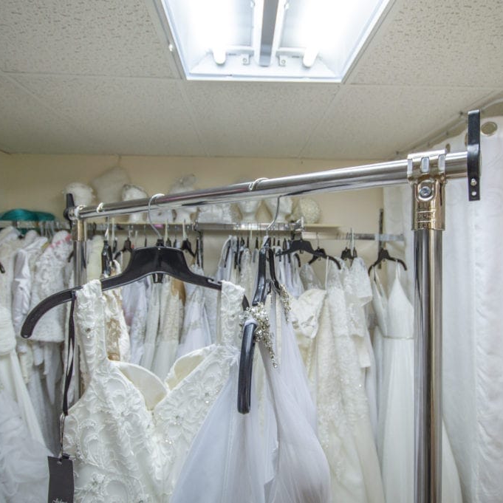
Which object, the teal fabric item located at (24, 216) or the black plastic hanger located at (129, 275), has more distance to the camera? teal fabric item
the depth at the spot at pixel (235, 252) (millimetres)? 1466
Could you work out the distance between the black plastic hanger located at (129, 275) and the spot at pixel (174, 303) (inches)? 22.2
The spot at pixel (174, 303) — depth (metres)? 1.367
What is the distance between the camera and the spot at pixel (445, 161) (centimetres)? 54.7
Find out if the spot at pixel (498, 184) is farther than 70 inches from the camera No.
